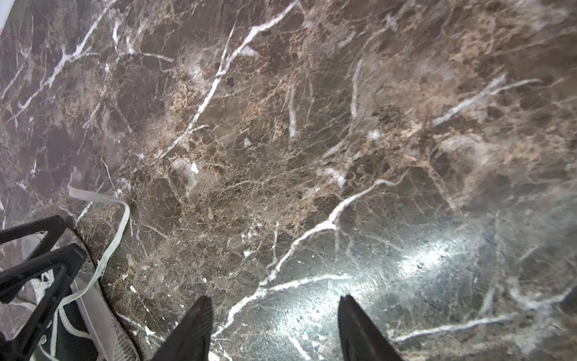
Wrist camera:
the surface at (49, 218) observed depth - 206 mm
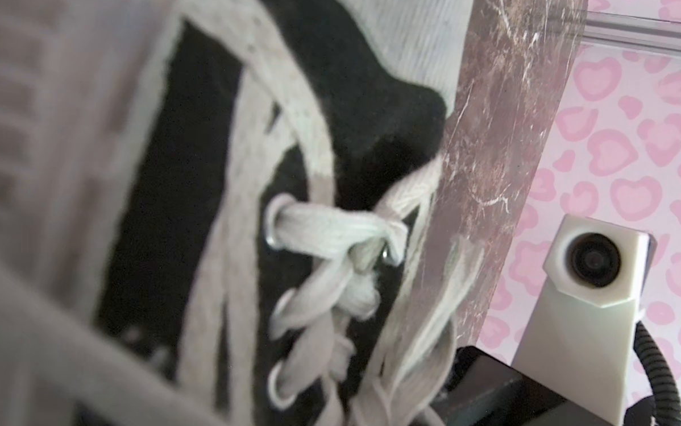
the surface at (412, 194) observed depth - 93 mm
